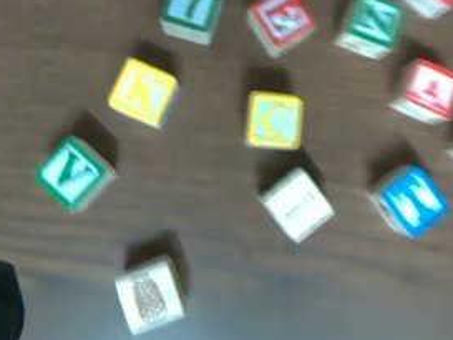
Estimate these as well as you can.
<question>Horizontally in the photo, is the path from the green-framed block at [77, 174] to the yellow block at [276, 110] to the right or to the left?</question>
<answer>right</answer>
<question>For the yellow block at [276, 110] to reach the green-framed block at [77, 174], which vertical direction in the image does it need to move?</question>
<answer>down</answer>
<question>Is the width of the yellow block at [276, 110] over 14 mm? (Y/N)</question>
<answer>Y</answer>
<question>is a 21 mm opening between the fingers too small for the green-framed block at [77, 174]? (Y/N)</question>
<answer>Y</answer>
